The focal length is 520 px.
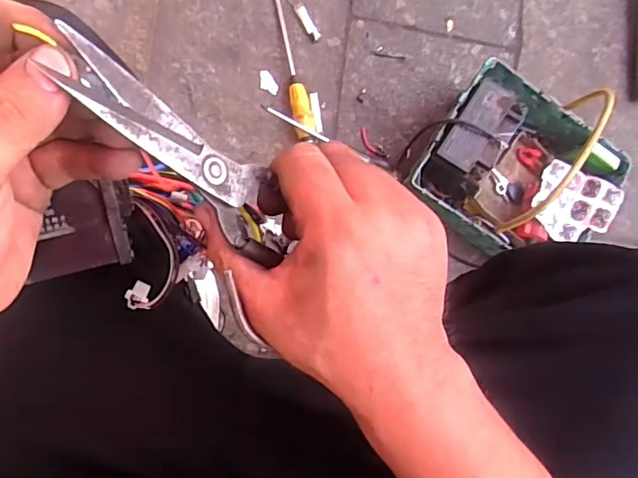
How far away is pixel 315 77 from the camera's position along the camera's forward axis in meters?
0.85

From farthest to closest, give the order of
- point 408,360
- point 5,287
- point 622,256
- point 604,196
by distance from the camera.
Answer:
1. point 604,196
2. point 622,256
3. point 408,360
4. point 5,287

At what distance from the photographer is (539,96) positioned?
83.3 centimetres

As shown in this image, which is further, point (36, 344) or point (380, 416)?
point (36, 344)

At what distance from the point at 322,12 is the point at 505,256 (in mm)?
565

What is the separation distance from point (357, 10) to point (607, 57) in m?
0.47

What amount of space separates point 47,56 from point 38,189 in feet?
0.25

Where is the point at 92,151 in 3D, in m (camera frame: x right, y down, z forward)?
(-0.102, -0.039, 0.227)

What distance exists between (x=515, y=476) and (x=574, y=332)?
19.0 cm

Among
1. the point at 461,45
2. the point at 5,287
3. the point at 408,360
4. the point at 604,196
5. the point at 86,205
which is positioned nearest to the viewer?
the point at 5,287

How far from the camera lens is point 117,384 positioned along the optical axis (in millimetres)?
373

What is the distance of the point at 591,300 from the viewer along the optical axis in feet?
1.41

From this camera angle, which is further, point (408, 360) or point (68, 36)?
point (408, 360)

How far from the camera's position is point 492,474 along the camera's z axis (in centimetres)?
27.9

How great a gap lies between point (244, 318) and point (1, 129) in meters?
0.14

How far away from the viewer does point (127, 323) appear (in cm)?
37.8

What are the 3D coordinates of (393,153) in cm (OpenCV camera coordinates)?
(12.1, -14.0, 85.9)

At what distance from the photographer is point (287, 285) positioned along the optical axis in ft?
0.84

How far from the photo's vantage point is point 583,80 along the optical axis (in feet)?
3.14

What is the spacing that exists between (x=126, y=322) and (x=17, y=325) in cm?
7.6

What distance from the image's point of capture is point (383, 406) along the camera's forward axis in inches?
10.21

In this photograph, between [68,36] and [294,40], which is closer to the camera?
[68,36]

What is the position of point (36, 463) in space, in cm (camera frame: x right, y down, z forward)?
(-19.9, 15.8, 35.3)
